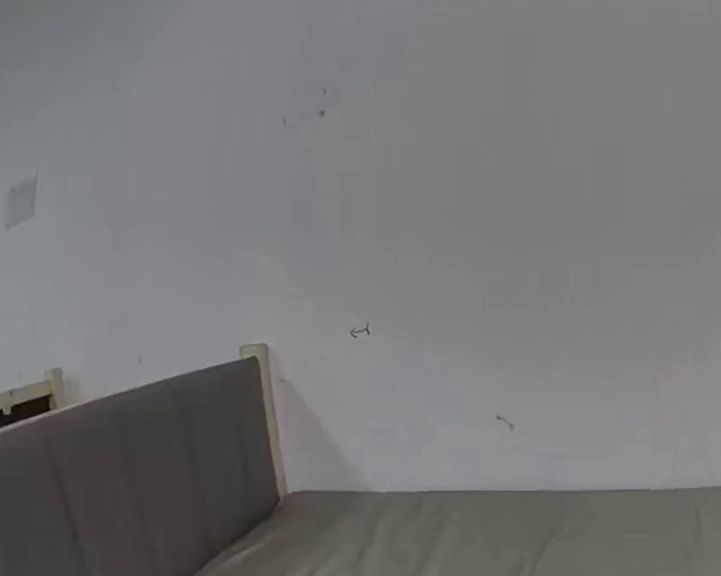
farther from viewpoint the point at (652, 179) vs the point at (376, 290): The point at (376, 290).
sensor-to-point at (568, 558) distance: 686 millimeters.
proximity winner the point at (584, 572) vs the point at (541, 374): The point at (584, 572).
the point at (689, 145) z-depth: 922 millimeters.
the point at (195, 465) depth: 935 millimeters.
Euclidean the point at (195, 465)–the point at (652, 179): 1106 millimeters.
